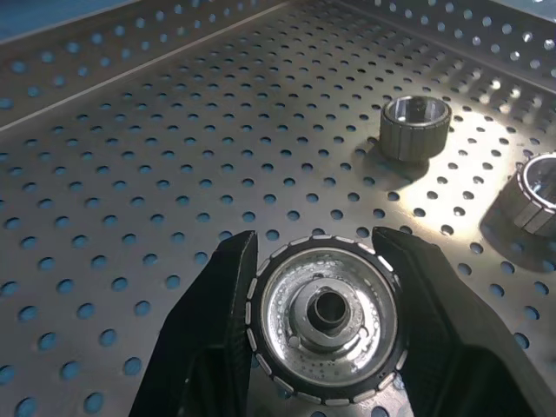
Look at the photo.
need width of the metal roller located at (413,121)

3.4 cm

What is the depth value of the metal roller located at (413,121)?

18.8 cm

